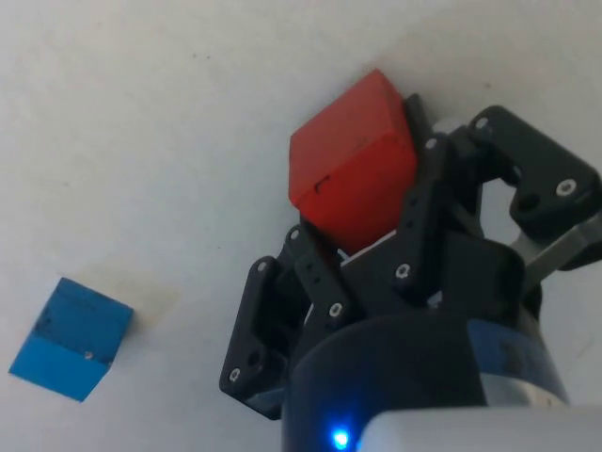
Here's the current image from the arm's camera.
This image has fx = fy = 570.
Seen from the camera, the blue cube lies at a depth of 34.7 centimetres.
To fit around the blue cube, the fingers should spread 5.0 centimetres.
